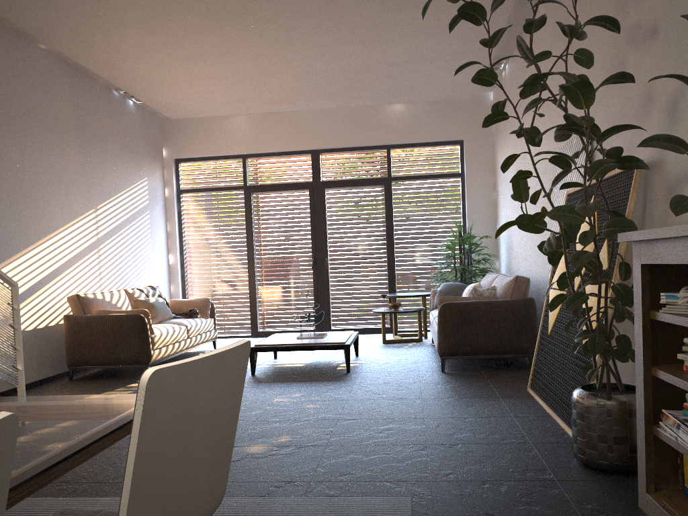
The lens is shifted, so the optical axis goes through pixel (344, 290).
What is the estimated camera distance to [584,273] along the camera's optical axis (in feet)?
12.9

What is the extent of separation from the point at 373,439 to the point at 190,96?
19.4 ft

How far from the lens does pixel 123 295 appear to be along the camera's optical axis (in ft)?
23.3

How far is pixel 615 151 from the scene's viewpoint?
115 inches

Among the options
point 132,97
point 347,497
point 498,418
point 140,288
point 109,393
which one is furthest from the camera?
point 132,97

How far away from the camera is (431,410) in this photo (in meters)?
4.35

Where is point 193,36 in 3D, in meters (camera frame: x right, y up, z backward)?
(-1.49, 2.52, -5.91)

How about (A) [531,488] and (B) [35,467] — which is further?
(A) [531,488]

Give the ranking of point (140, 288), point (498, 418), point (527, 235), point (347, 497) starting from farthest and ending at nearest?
point (140, 288)
point (527, 235)
point (498, 418)
point (347, 497)

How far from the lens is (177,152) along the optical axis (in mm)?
9412

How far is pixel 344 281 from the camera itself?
9397mm

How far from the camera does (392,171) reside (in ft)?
30.3

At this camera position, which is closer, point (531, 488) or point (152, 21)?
point (531, 488)

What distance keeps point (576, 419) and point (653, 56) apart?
199 cm

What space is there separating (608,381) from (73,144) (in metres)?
6.28

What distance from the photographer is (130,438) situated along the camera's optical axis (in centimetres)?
105

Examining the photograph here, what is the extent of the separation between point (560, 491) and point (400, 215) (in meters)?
6.85

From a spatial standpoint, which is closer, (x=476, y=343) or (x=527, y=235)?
(x=476, y=343)

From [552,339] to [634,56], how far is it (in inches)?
77.9

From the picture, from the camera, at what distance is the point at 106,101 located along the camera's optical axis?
768 cm

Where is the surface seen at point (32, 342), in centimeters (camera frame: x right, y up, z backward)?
(-313, -52, -598)

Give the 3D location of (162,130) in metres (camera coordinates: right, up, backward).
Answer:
(-2.87, 2.54, -9.41)

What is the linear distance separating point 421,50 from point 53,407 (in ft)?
19.5
